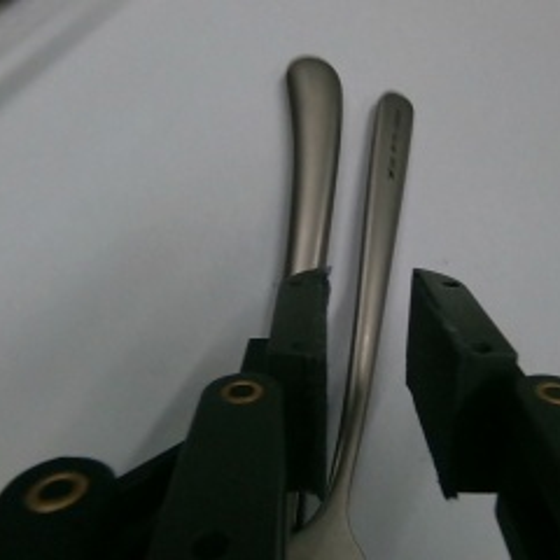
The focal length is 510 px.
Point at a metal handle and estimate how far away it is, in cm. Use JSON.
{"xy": [311, 78], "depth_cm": 16.8}
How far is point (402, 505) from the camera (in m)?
0.12
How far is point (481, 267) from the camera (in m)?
0.15
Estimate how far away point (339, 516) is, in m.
0.12
